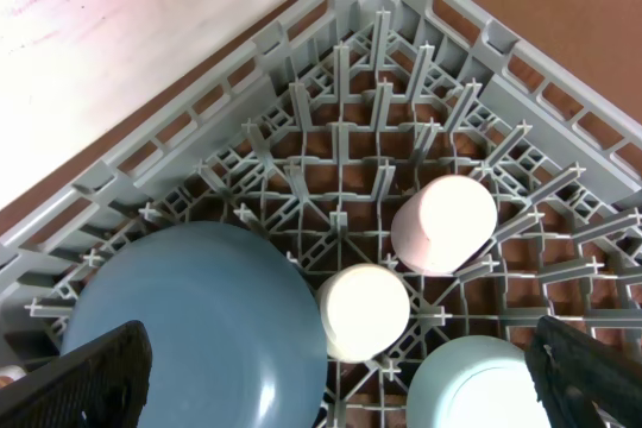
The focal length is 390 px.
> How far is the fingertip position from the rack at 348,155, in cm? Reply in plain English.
approx 31.6 centimeters
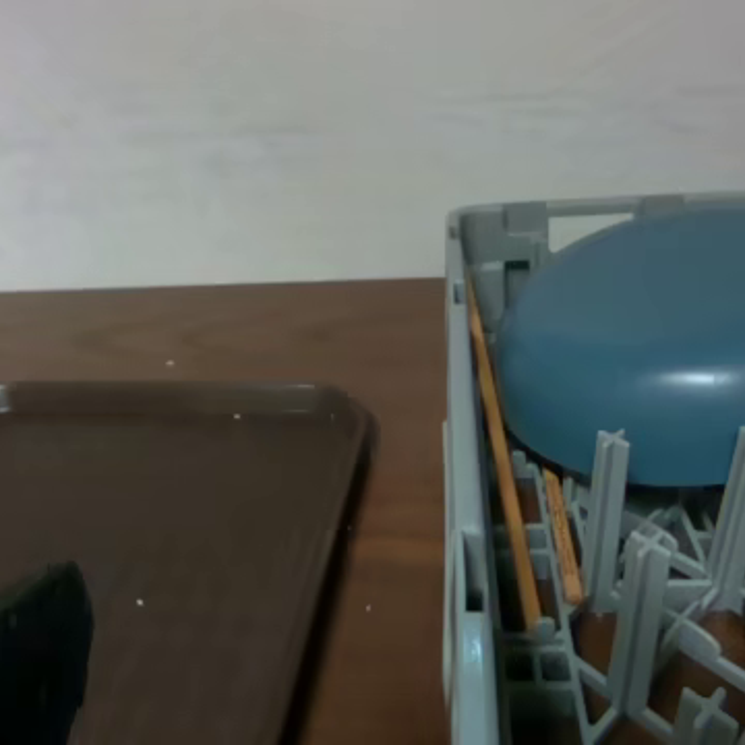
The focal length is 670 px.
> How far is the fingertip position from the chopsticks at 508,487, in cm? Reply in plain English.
approx 22.9 centimeters
